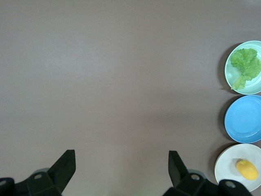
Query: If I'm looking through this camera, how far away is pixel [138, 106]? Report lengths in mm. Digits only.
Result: 619
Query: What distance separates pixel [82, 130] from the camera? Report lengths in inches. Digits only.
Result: 24.8
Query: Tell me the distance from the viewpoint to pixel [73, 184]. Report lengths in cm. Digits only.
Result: 66.5
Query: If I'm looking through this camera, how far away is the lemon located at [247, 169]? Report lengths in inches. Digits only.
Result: 24.0
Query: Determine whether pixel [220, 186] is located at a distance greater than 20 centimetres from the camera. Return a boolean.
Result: false
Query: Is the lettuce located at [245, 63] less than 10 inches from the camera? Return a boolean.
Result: false
